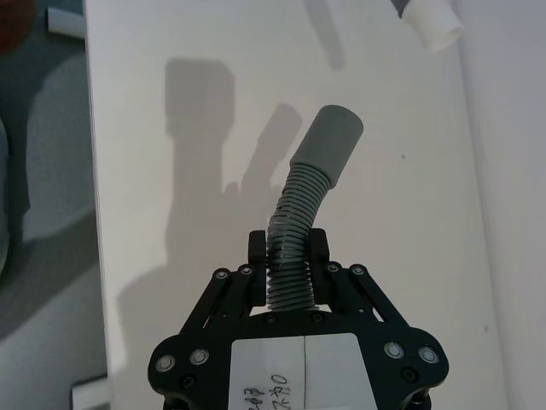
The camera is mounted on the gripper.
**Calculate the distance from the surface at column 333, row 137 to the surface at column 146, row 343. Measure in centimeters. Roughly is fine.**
approx 15 centimeters

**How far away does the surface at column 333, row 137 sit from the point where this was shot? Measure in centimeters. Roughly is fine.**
Somewhere near 17 centimeters.

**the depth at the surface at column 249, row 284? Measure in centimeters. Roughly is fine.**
I'd say 14 centimeters.

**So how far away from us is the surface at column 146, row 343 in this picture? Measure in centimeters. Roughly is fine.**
It's about 18 centimeters away.

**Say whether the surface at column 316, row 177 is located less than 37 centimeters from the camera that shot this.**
yes

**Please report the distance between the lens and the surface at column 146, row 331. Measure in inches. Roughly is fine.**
Maybe 7 inches.

